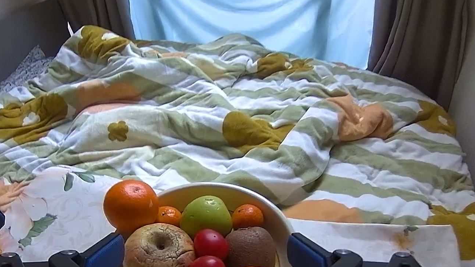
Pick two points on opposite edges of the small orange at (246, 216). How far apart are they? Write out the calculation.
Physical size ≈ 3.3 cm
Opposite edges: (231, 218), (263, 214)
Size in pixels = √((263 − 231)² + (218 − 214)²) = 32 px
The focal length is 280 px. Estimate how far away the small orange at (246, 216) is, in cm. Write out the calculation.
Depth = focal length × physical size / size in pixels = 280 × 3.3 / 32 = 28.9 cm
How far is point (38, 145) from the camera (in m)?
0.789
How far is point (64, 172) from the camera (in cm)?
40.7
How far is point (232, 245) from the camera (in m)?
0.249
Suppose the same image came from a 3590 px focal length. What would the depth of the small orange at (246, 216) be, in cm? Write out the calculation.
Depth = focal length × physical size / size in pixels = 3590 × 3.3 / 32 = 370.2 cm
